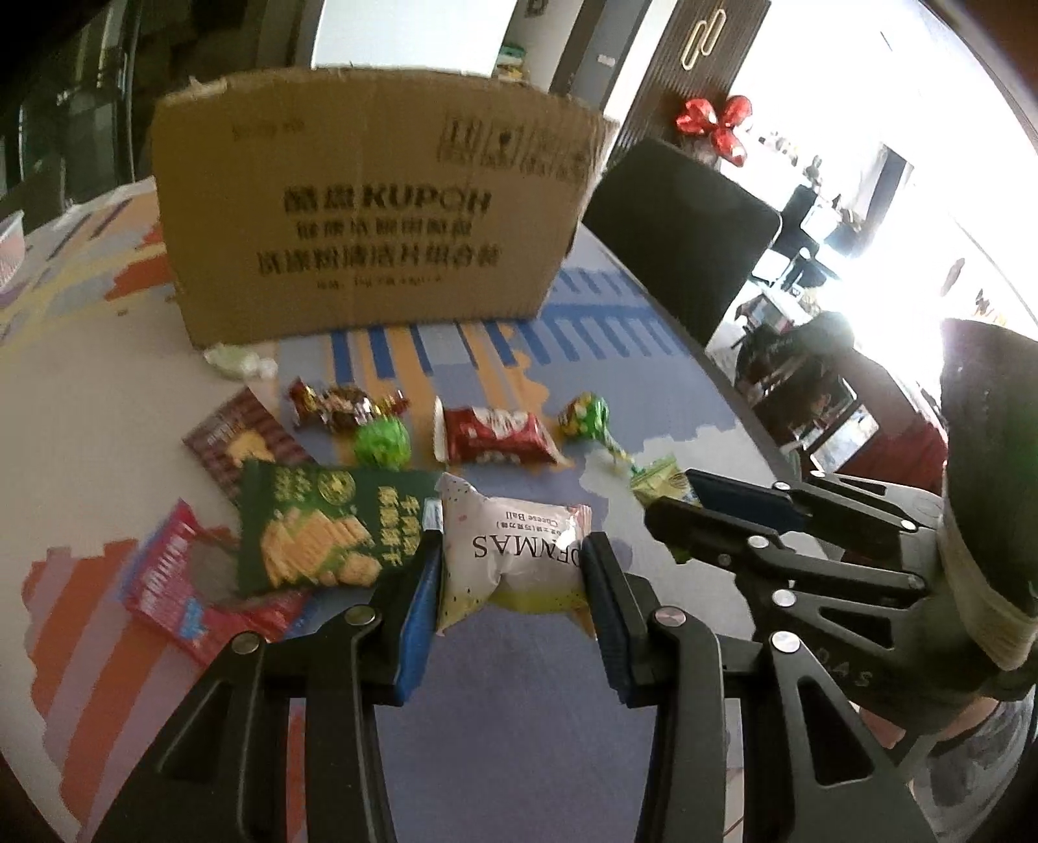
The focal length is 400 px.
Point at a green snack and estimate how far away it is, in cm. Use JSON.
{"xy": [380, 443], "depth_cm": 15.8}
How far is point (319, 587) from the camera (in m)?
0.14
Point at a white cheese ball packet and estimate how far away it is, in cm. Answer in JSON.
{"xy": [513, 554], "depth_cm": 10.6}
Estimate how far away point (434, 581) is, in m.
0.10
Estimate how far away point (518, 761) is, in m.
0.12
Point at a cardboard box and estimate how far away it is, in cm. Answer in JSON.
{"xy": [333, 197], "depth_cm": 14.4}
